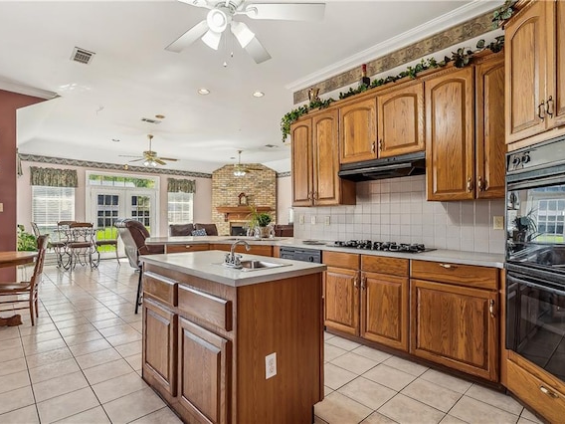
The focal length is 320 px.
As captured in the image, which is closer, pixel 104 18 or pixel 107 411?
pixel 107 411

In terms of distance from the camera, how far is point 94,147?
8.00 m

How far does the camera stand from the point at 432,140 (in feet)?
8.84

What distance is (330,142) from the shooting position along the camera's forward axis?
3.46m

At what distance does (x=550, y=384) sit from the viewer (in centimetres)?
173

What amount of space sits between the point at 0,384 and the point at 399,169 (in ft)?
11.4

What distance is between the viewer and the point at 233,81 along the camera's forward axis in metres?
4.13

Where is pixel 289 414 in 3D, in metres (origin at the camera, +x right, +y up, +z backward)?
(0.04, -1.06, -1.69)

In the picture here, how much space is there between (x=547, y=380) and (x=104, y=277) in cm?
662

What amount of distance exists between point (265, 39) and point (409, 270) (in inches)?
98.7

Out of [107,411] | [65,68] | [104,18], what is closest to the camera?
[107,411]

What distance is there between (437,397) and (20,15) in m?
4.38

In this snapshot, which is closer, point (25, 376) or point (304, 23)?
point (25, 376)

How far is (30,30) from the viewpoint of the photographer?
9.69 ft

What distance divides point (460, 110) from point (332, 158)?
1.27 m

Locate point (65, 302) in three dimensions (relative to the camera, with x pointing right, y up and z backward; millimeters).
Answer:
(-2974, -1232, -4409)

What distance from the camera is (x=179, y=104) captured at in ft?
16.3

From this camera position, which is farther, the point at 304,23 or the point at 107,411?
the point at 304,23

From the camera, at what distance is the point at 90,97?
4.62m

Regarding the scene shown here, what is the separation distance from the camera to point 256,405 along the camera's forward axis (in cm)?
155

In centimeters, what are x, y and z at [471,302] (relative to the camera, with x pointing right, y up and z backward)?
(130, -62, -222)

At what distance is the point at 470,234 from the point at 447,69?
4.50 feet

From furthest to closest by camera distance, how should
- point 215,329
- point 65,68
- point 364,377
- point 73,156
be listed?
point 73,156 > point 65,68 > point 364,377 > point 215,329
